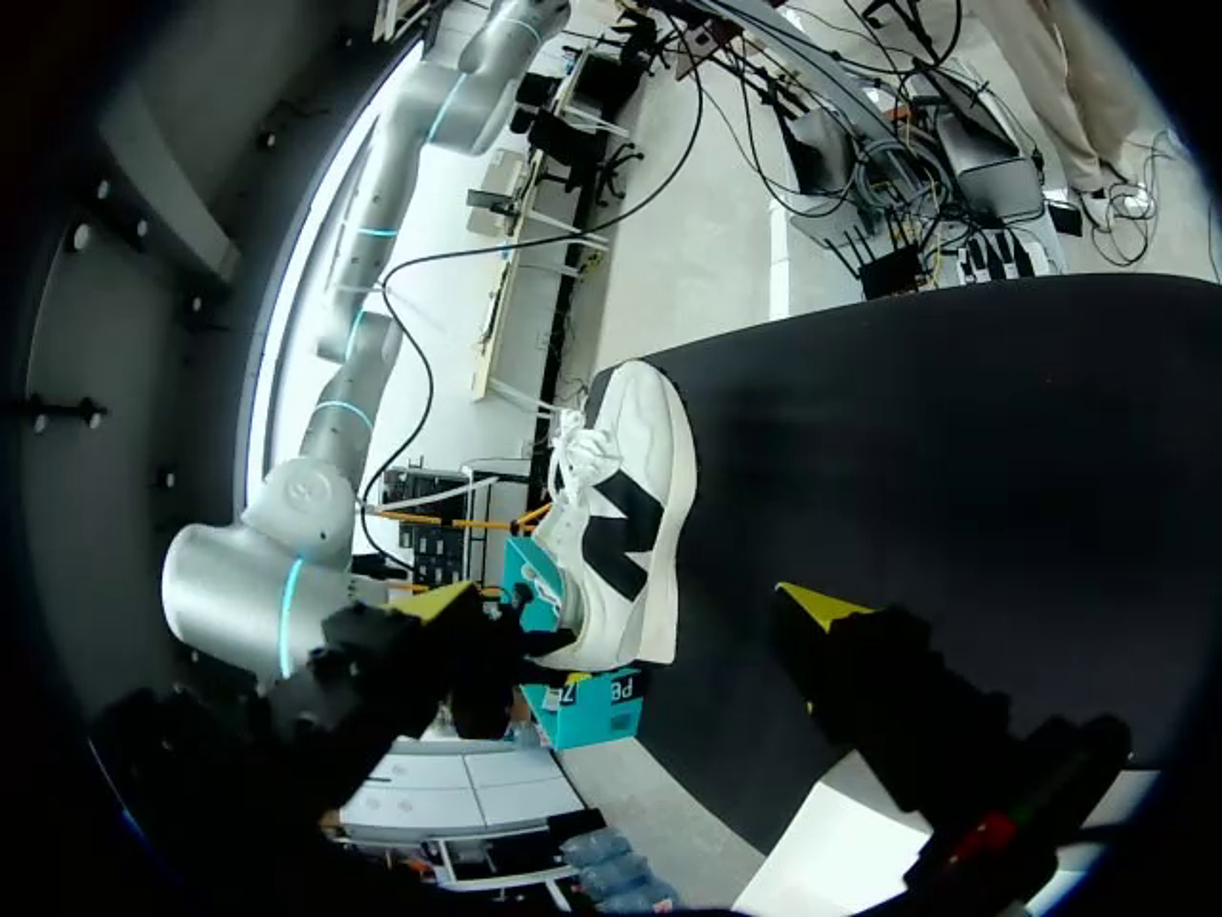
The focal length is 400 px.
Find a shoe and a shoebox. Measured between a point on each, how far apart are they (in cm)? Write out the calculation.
Shoe: at (621, 476), depth ≈ 33.2 cm
Shoebox: at (596, 707), depth ≈ 55.3 cm
Gap across the image ≈ 39.7 cm
Depth gap = 55.3 − 33.2 = 22.1 cm
Straight-line distance = √(gap across the image² + depth gap²) = √(39.7² + 22.1²) = 45.4 cm
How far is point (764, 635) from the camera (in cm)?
41.8
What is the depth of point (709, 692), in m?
0.48
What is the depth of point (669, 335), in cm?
208.1
